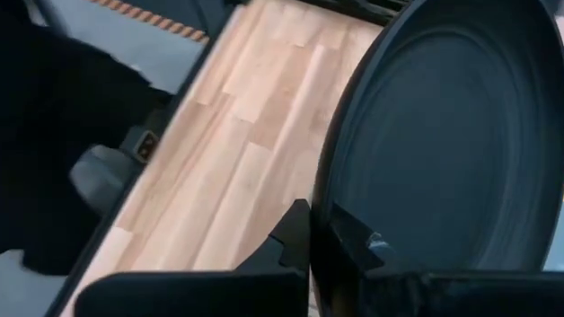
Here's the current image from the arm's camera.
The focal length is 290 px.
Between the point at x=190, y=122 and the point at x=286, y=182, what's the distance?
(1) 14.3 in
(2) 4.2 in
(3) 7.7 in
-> 3
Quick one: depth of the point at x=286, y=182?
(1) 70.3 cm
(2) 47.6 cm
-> 2
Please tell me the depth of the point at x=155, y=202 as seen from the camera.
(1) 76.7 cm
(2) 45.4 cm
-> 2
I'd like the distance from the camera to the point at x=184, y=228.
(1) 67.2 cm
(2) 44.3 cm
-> 2
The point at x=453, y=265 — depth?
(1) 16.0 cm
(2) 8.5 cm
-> 1
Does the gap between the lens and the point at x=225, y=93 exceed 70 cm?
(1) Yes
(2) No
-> 2
